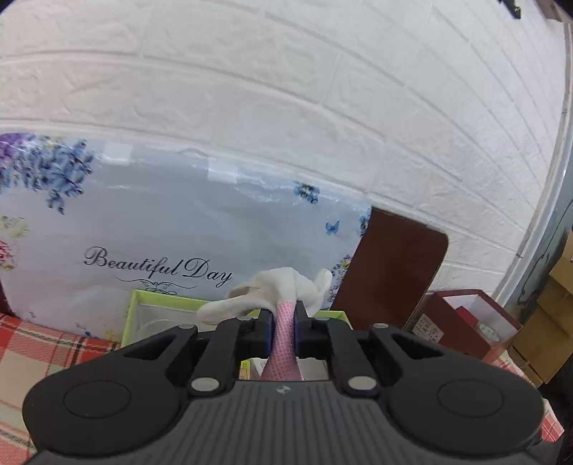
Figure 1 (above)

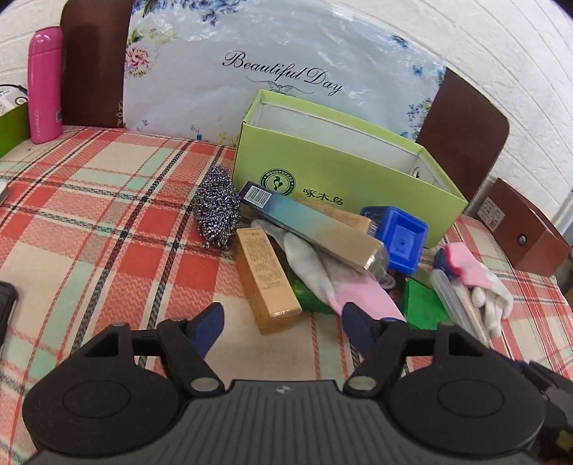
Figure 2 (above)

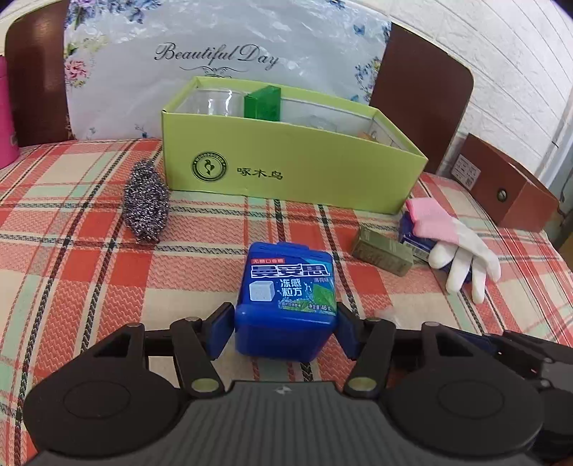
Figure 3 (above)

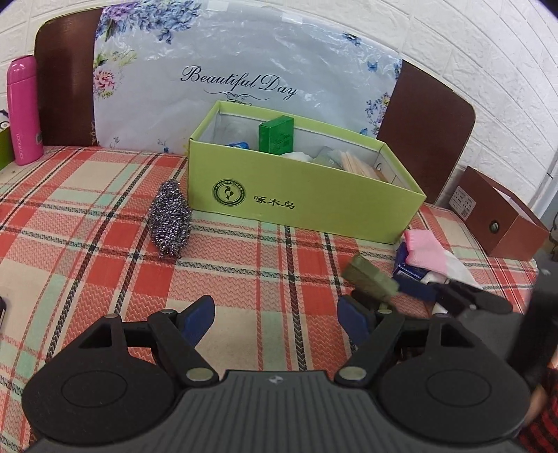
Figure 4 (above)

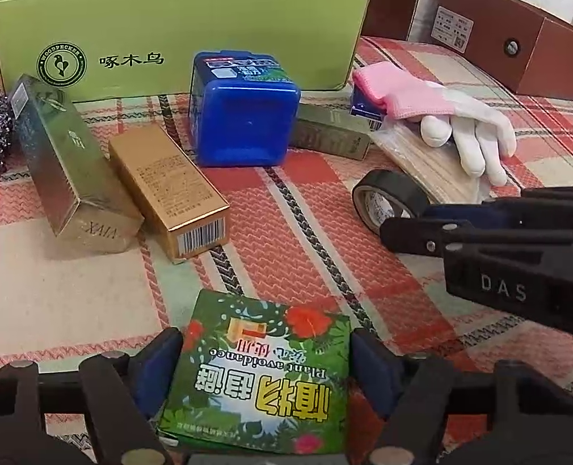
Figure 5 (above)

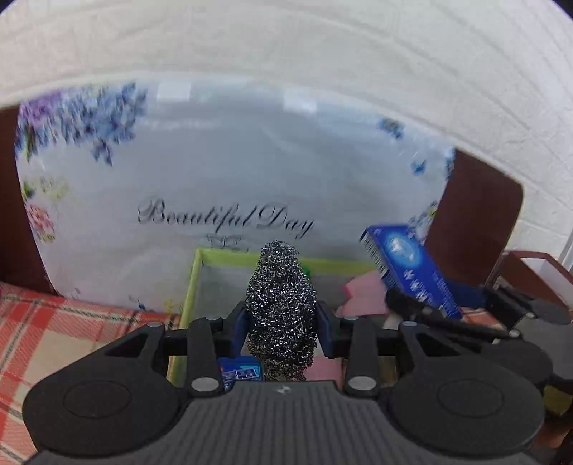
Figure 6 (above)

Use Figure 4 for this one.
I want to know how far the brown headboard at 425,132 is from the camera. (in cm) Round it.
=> 39 centimetres
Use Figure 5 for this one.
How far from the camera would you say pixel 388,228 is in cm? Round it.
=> 21 centimetres
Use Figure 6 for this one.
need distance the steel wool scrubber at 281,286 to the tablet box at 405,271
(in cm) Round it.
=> 11 centimetres
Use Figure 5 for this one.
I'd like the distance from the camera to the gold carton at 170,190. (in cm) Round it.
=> 19 centimetres
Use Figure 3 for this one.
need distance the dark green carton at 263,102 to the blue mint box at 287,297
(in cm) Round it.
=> 27 centimetres
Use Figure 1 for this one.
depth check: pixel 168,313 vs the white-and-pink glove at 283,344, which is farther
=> pixel 168,313
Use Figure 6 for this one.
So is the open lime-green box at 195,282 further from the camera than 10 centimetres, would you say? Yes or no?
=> yes
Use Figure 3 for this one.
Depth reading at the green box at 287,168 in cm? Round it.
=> 26 centimetres
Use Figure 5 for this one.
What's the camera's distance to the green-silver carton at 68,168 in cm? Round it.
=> 17 centimetres
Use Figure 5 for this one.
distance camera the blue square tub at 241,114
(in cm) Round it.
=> 22 centimetres
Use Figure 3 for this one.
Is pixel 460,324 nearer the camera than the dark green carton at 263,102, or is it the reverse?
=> pixel 460,324
